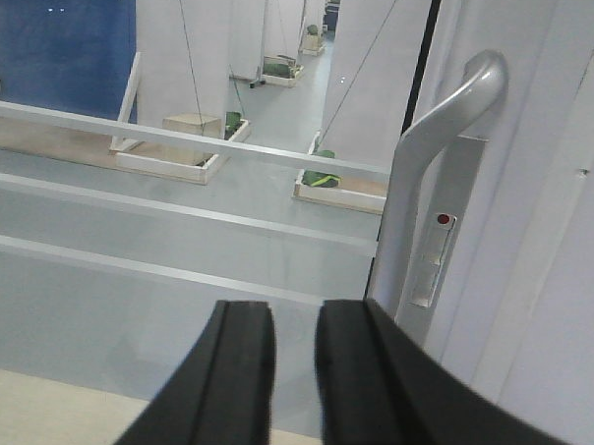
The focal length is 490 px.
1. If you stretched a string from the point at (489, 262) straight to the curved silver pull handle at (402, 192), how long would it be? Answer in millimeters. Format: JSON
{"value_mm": 101}
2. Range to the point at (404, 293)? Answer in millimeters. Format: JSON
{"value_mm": 400}
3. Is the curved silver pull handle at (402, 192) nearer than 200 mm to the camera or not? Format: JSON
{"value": false}
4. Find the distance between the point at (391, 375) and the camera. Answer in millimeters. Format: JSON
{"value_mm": 84}
